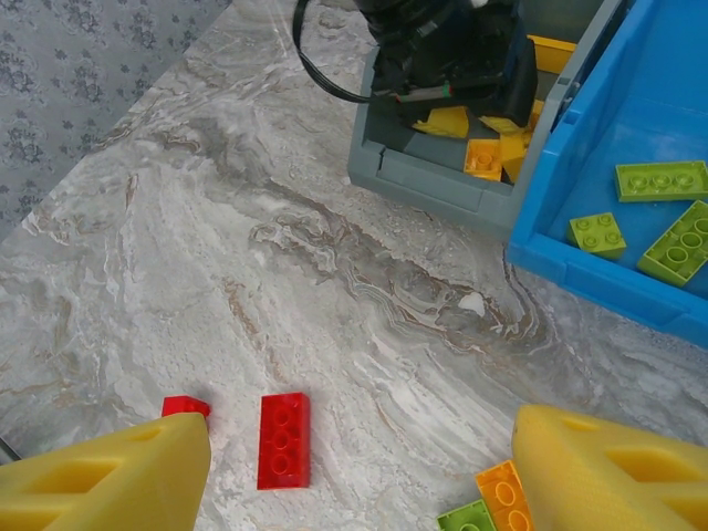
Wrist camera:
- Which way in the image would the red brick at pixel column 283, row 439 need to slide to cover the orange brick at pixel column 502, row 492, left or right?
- right
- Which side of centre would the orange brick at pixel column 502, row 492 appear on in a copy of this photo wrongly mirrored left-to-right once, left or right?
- left
